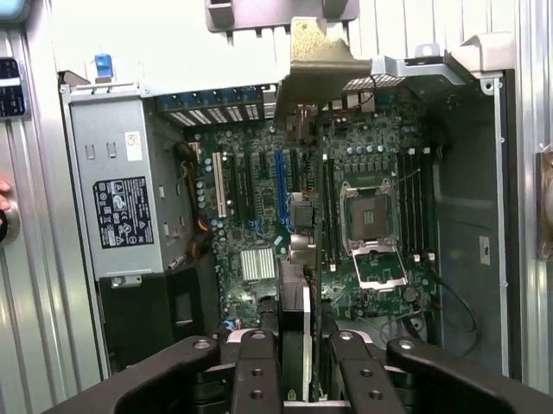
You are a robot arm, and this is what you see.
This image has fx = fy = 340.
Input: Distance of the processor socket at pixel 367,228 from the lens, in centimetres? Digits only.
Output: 46.8
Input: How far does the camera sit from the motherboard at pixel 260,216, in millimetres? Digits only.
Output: 466
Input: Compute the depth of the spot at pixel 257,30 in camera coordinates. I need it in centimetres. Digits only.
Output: 46.4
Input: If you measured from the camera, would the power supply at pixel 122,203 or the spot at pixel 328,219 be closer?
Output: power supply at pixel 122,203
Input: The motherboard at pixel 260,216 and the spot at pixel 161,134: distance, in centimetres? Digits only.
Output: 17.2
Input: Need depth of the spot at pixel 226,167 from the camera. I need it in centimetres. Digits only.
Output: 45.9
